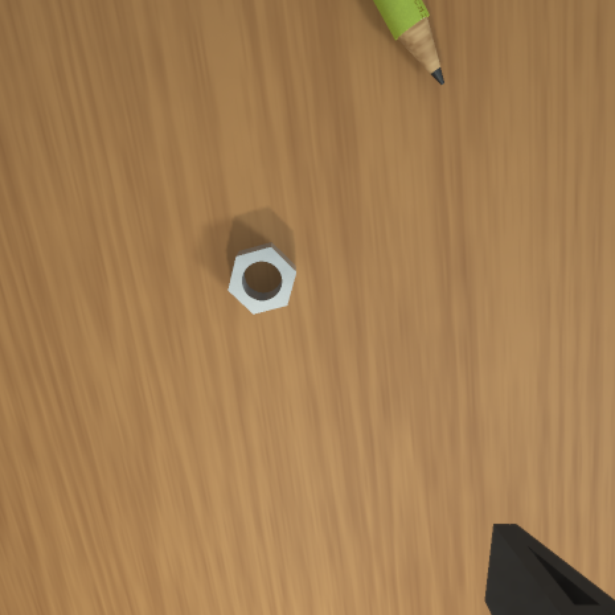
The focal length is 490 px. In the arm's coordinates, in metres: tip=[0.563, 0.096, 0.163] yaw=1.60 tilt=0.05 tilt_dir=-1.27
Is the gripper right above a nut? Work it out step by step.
Nut: at (255, 296)
Spot straight below the gripper: (260, 306)
Offset right in the image ~ -0.003 m
Offset up in the image ~ 0.009 m
Image right, in the arm's axes = (cos(yaw), sin(yaw)) = (cos(1.60), sin(1.60)) = (-0.029, 1.000)
Image up, in the arm's axes = (-sin(yaw), cos(yaw)) = (-1.000, -0.029)
Move = offset right * image right + offset up * image up = -0.003 * (-0.029, 1.000) + 0.009 * (-1.000, -0.029) = (-0.009, -0.003) m
Target = tip + move = (0.563, 0.096) + (-0.009, -0.003) = (0.554, 0.093) m
Distance to move = sqrt((-0.009)**2 + (-0.003)**2) = 0.009 m
Lined up (within 0.02 m)? 0.009 < 0.02, so yes
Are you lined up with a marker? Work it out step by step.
Marker: at (406, 20)
Spot straight below the gripper: (260, 306)
Offset right in the image ~ 0.069 m
Offset up in the image ~ 0.138 m
Image right, in the arm's axes = (cos(yaw), sin(yaw)) = (cos(1.60), sin(1.60)) = (-0.029, 1.000)
Image up, in the arm's axes = (-sin(yaw), cos(yaw)) = (-1.000, -0.029)
Move = offset right * image right + offset up * image up = 0.069 * (-0.029, 1.000) + 0.138 * (-1.000, -0.029) = (-0.140, 0.065) m
Target = tip + move = (0.563, 0.096) + (-0.140, 0.065) = (0.423, 0.161) m
Distance to move = sqrt((-0.140)**2 + 0.065**2) = 0.154 m
Lined up (within 0.02 m)? 0.154 >= 0.02, so no
